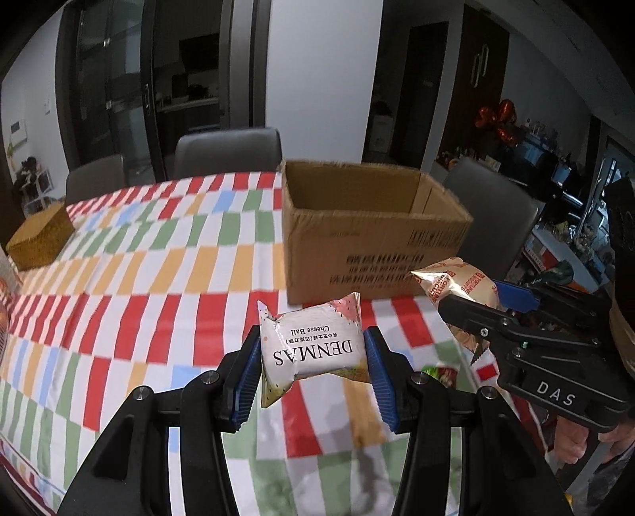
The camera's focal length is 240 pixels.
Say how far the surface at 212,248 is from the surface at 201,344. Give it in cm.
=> 18.9
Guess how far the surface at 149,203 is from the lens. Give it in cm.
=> 51.8
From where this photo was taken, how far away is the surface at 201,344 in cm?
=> 27.4
